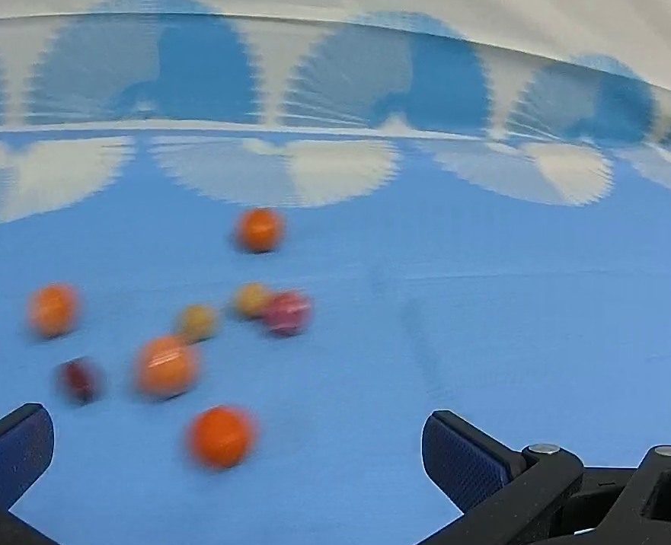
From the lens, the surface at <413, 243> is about 52 centimetres away.
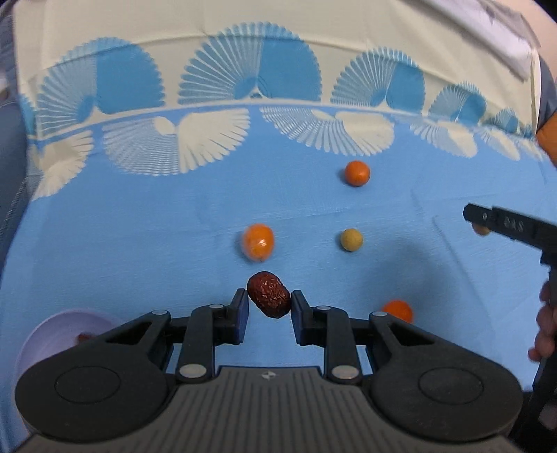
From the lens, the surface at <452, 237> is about 32 centimetres away.
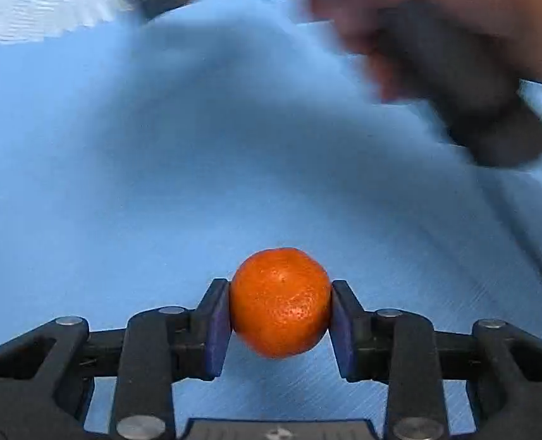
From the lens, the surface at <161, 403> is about 7 centimetres away.
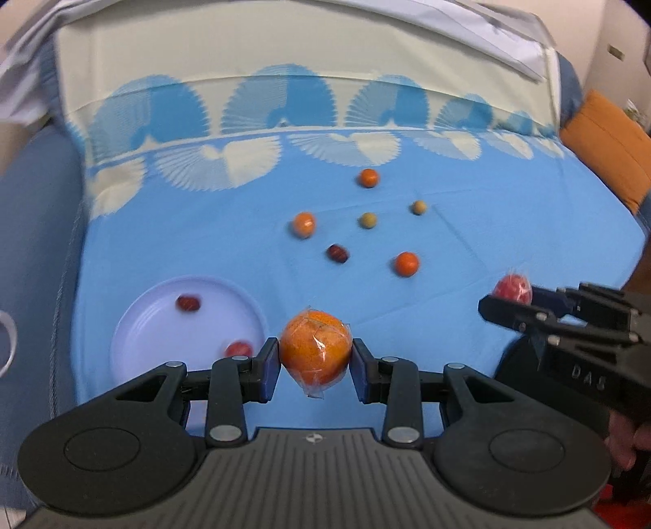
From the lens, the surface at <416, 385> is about 8 centimetres away.
